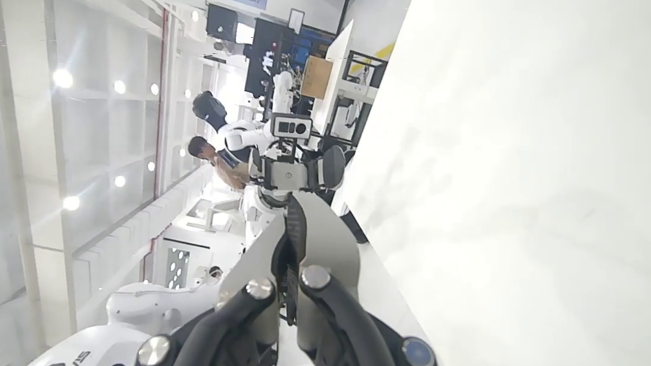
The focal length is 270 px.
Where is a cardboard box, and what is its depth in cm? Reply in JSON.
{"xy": [317, 73], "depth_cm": 168.7}
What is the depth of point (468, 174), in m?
0.30
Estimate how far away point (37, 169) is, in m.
2.72
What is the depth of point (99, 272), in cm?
377.7
